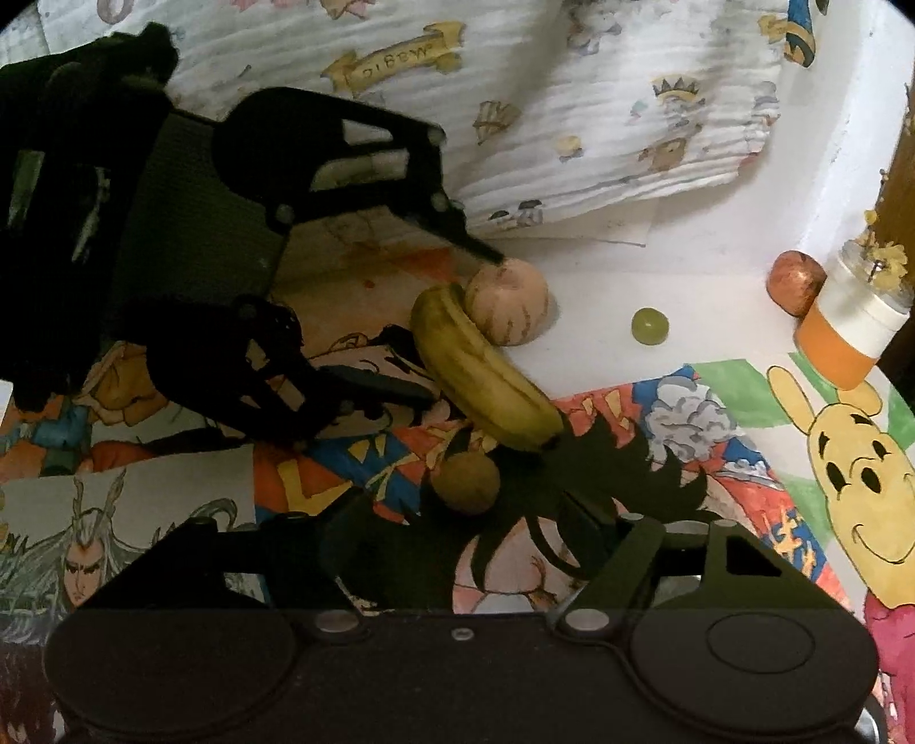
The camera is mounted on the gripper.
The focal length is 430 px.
To move the green grape @ (x=649, y=324) away from the middle of the image, do I slide it left or right?
(a) left (b) right
b
After swapping the positions of the green grape @ (x=649, y=324) and the banana @ (x=468, y=368) in an editor, which side of the green grape @ (x=649, y=324) is the banana @ (x=468, y=368) on, left or right?
(a) left (b) right
b
Which side should I shove the orange-banded jar @ (x=824, y=337) from, right or left, so it slides out of the frame across the more distant side edge?
(a) left (b) right
b
To help someone find the banana @ (x=468, y=368), should I tell them to look right of the orange-banded jar @ (x=824, y=337) in the image?
(a) no (b) yes
a
